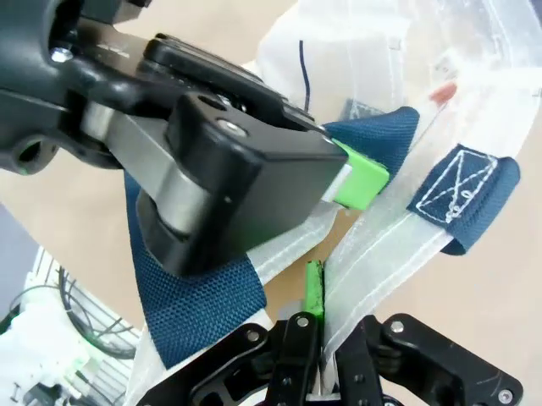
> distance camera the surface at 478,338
33.7 centimeters
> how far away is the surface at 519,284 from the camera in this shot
33.0 centimeters
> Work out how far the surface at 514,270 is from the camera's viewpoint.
33.1 centimeters
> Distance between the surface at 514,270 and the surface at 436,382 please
39.1 centimeters
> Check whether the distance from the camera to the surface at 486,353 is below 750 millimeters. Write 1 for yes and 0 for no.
1
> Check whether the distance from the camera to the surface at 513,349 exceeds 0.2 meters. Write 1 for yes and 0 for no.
1
